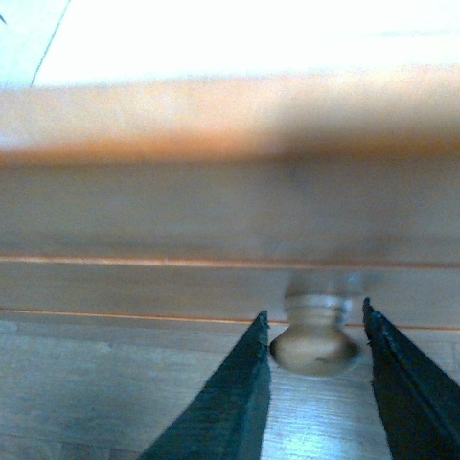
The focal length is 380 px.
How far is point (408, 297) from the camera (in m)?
0.094
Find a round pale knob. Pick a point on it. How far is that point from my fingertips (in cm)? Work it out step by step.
Where the fingertips would meet: at (311, 320), depth ~ 10.0 cm
Round pale knob: at (313, 347), depth ~ 8.9 cm
Forward = object depth - fingertip depth = 8.9 - 10.0 = -1.1 cm
Right of the fingertips ~ 0.0 cm
Down from the fingertips ~ 0.4 cm
Straight-line distance = sqrt(forward**2 + right**2 + down**2) = sqrt((-1.1)**2 + 0.0**2 + 0.4**2) = 1.2 cm
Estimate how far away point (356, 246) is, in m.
0.072
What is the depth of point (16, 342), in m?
0.467
